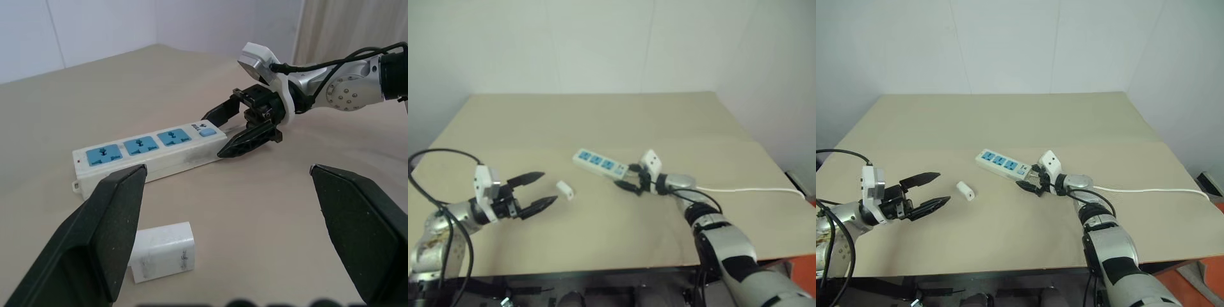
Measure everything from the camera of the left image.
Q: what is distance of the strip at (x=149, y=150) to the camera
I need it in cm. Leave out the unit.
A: 27.8
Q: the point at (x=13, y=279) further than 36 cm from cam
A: No.
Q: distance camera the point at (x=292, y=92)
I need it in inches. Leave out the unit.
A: 12.4
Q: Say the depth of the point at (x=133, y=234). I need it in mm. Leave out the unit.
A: 86
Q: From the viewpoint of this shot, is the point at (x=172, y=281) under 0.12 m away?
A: No.
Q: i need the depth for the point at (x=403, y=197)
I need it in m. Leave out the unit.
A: 0.260
